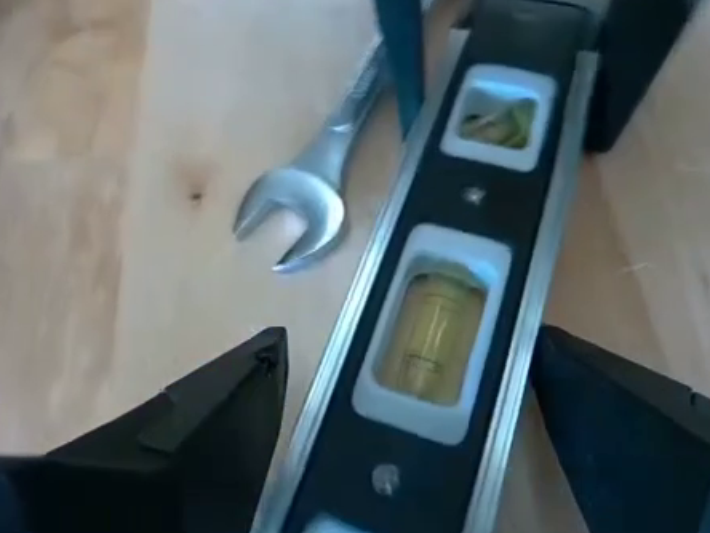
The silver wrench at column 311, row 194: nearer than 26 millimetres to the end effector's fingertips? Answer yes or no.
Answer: No
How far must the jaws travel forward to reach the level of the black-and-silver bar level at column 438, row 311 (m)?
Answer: 0.008 metres
